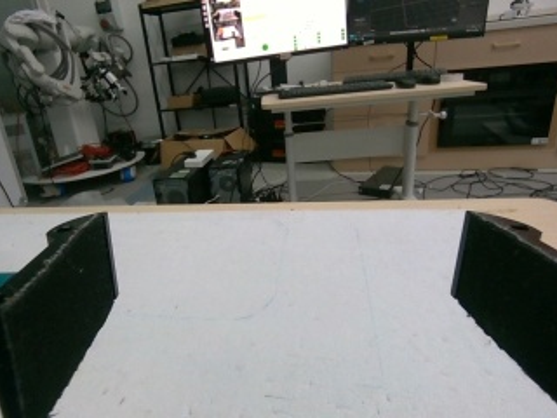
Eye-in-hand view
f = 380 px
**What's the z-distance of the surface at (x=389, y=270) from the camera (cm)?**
33

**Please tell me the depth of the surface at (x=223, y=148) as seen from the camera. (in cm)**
272

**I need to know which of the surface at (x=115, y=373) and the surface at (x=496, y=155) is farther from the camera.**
surface at (x=496, y=155)

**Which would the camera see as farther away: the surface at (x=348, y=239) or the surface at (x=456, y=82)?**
surface at (x=456, y=82)

